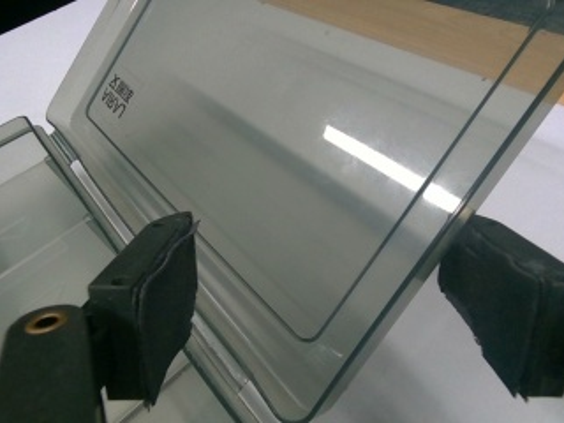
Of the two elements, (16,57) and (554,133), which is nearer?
(554,133)

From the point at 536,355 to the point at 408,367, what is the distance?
0.067 meters

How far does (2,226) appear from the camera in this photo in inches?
6.42

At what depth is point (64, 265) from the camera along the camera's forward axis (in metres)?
0.137

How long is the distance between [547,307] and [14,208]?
188mm

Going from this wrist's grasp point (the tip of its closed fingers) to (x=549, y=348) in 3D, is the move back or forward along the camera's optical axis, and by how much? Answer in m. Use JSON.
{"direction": "back", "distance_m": 0.047}

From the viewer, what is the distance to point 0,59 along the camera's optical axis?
34.2cm

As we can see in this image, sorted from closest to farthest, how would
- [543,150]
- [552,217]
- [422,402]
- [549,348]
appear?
[549,348] → [422,402] → [552,217] → [543,150]

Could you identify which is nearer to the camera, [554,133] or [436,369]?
[436,369]

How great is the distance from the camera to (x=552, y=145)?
176 millimetres

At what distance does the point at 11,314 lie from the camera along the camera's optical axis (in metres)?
0.133

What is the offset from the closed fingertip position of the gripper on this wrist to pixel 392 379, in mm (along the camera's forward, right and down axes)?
(13, 26, 47)

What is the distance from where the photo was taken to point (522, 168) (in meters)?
0.170

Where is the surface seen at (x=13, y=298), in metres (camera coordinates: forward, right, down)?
(0.131, -0.092, 0.030)

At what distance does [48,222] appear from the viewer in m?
0.175

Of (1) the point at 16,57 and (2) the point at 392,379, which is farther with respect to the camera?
(1) the point at 16,57

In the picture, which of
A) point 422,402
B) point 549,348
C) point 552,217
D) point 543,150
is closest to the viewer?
point 549,348

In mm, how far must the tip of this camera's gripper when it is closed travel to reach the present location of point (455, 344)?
63

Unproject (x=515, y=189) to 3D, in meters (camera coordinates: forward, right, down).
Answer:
(0.164, 0.101, -0.010)

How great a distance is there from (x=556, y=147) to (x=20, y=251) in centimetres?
25.0

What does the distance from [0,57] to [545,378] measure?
0.442m

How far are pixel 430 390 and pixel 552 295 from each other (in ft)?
0.242

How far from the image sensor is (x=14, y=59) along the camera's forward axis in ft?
1.108

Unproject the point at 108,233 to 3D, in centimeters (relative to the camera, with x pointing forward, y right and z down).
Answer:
(12.7, -5.8, 0.7)

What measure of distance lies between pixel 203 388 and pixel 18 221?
0.361 ft

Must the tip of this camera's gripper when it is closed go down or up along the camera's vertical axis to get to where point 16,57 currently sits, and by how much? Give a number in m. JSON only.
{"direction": "up", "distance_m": 0.145}

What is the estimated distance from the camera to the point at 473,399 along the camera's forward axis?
0.118 metres
